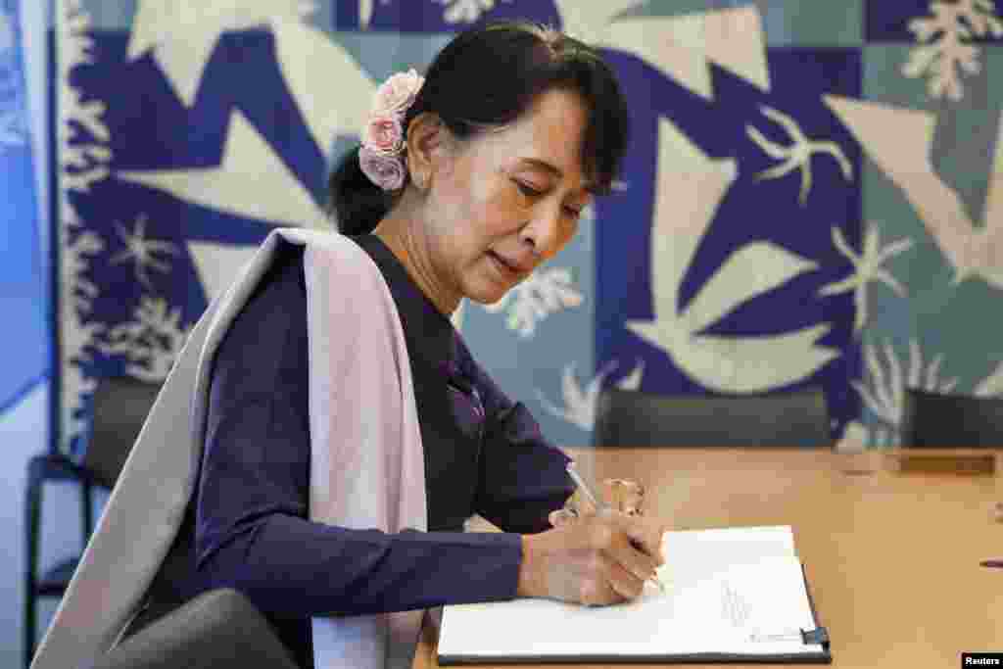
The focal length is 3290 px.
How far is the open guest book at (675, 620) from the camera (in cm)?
219.5
